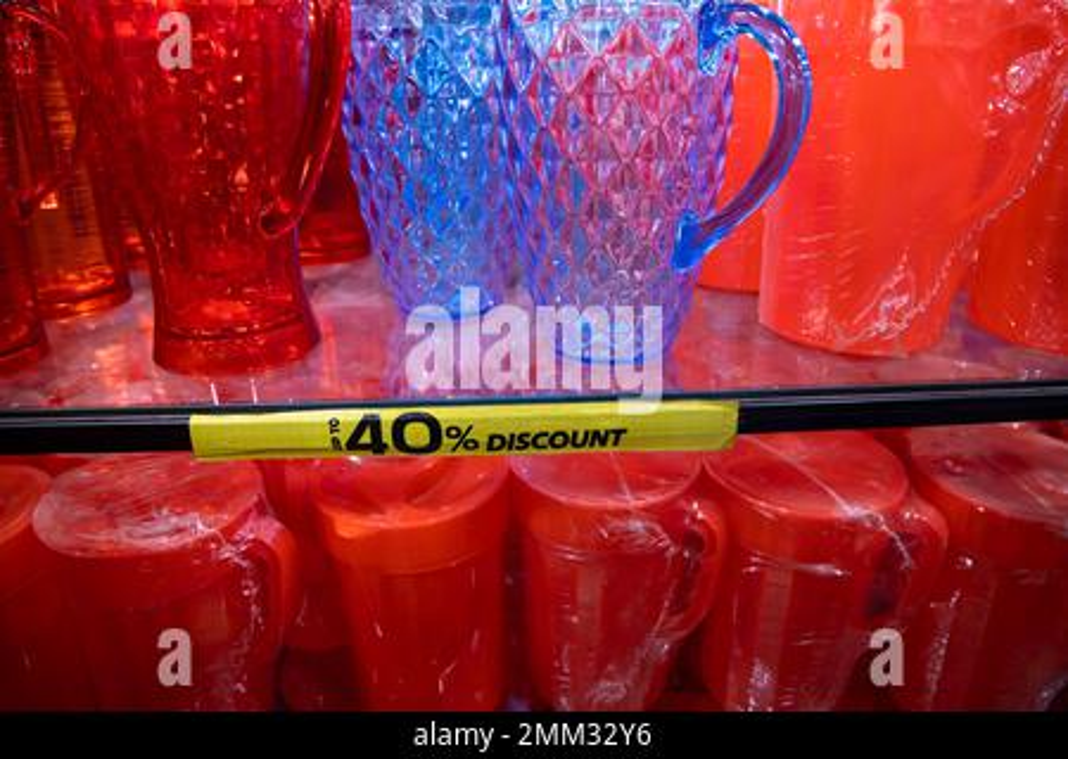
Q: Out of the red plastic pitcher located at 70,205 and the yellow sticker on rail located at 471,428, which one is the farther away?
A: The red plastic pitcher.
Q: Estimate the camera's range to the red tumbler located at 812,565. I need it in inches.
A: ~24.2 inches.
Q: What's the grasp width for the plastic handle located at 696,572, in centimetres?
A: ~2.3 centimetres.
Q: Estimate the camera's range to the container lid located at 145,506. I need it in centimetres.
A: ~61.7 centimetres.
